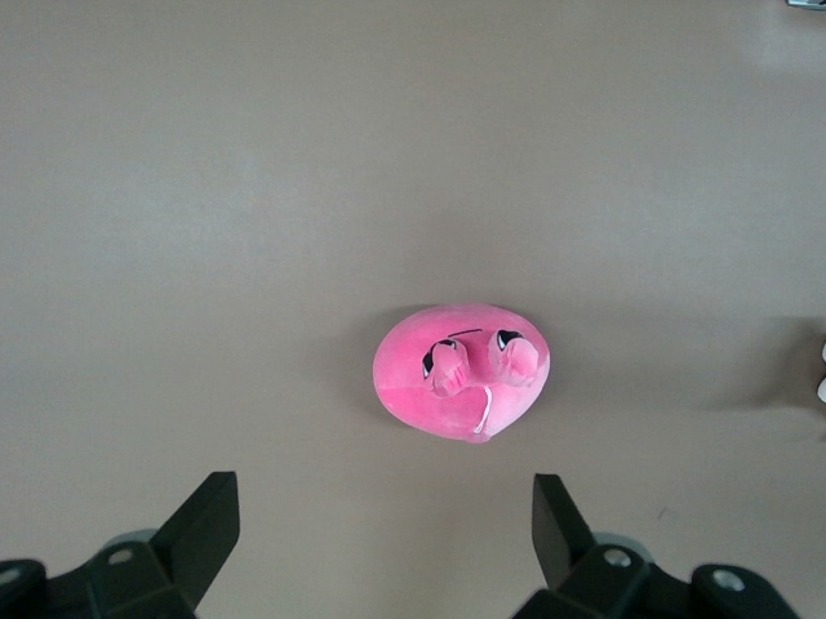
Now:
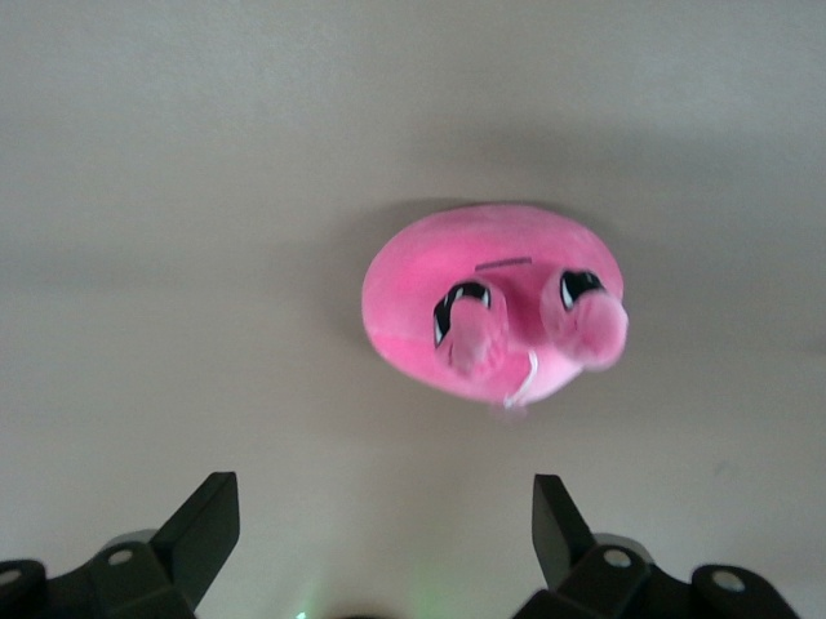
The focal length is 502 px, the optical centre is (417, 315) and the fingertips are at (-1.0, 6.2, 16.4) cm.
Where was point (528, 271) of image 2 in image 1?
[480, 335]
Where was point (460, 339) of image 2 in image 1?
[438, 368]
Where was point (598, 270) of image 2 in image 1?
[527, 336]
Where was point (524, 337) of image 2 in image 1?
[481, 377]
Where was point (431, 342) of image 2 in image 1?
[422, 382]
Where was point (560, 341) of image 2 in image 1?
[501, 372]
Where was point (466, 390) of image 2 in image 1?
[448, 425]
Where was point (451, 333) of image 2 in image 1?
[433, 368]
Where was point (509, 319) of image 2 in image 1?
[469, 361]
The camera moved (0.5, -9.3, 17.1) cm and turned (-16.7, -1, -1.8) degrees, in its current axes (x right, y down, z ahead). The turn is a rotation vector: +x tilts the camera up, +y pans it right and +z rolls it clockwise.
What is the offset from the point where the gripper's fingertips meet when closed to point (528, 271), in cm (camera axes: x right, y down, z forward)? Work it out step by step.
Same point in image 1: (480, 335)
Lens distortion: small
With the camera's turn undone = (480, 335) rotated by (16.7, 1, 1.8) degrees = (493, 188)
Disparity in y = 188 - 271 = -83 px
Pixels from centre = 188 - 315 = -127 px
Depth = (focal length * move down - pixels from centre * move ahead) / disparity = (502 * (-9.3) - (-127) * 17.1) / (-83) = (-4668.6 - (-2171.7)) / (-83) = -2496.9 / (-83) = 30.1 cm
Right of the camera = (x - centre x) * depth / focal length = (528 - 417) * 30.1 / 502 = 6.7 cm
Down from the camera = (y - centre y) * depth / focal length = (271 - 315) * 30.1 / 502 = -2.6 cm
From the fingertips = (right, down, depth) - fingertips = (6.7, -2.6, 30.1) - (-1.0, 6.2, 16.4) = (7.7, -8.8, 13.7) cm
If I closed now, would that point be between the fingertips? no
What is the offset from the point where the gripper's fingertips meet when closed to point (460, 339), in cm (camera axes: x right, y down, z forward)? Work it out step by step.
Same point in image 1: (438, 368)
Lens distortion: small
With the camera's turn undone = (438, 368) rotated by (16.7, 1, 1.8) degrees = (448, 221)
Disparity in y = 221 - 339 = -118 px
Pixels from centre = 221 - 315 = -94 px
Depth = (focal length * move down - pixels from centre * move ahead) / disparity = (502 * (-9.3) - (-94) * 17.1) / (-118) = (-4668.6 - (-1607.4)) / (-118) = -3061.2 / (-118) = 25.9 cm
Right of the camera = (x - centre x) * depth / focal length = (460 - 417) * 25.9 / 502 = 2.2 cm
Down from the camera = (y - centre y) * depth / focal length = (339 - 315) * 25.9 / 502 = 1.2 cm
From the fingertips = (right, down, depth) - fingertips = (2.2, 1.2, 25.9) - (-1.0, 6.2, 16.4) = (3.2, -5.0, 9.5) cm
If I closed now, would that point be between the fingertips? no
